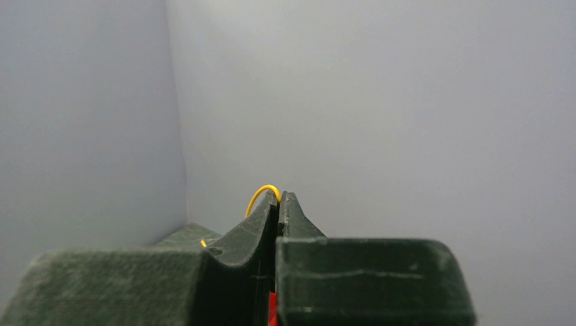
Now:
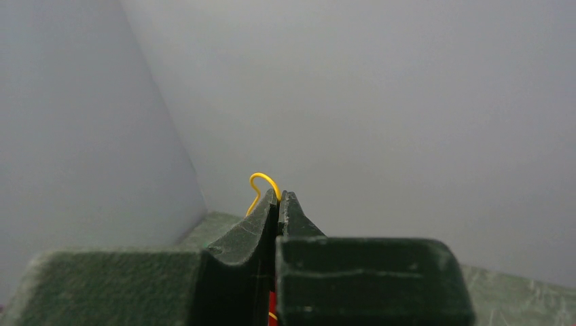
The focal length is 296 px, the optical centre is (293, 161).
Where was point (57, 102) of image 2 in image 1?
[89, 89]
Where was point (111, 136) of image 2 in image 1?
[125, 129]
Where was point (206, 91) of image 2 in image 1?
[219, 112]
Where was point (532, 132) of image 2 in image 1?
[483, 209]
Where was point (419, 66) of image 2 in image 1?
[404, 135]
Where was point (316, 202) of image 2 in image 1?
hidden
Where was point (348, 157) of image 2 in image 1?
[330, 198]
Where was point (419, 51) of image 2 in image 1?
[406, 123]
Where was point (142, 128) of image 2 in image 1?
[153, 129]
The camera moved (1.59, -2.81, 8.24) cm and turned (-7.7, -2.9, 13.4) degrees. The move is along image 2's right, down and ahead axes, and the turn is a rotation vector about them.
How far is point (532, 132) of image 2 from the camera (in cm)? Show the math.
In image 1: (483, 209)
Lens distortion: small
Corrected for the turn = (483, 209) rotated by (7.7, 2.9, -13.4) degrees = (506, 122)
Disparity in x = 506 − 532 = -26 px
Pixels from centre = 506 − 293 = 213 px
Depth = (focal length × move right − pixels from centre × move ahead) / disparity = (296 × 1.59 − 213 × 8.24) / (-26) = (470.64 − 1755.12) / (-26) = -1284.48 / (-26) = 49.4 cm
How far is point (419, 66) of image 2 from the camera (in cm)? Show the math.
In image 1: (404, 135)
Lens distortion: small
Corrected for the turn = (404, 135) rotated by (7.7, 2.9, -13.4) degrees = (410, 65)
Disparity in x = 410 − 419 = -9 px, too small to triangulate
Estimated depth ≈ 52.5 cm
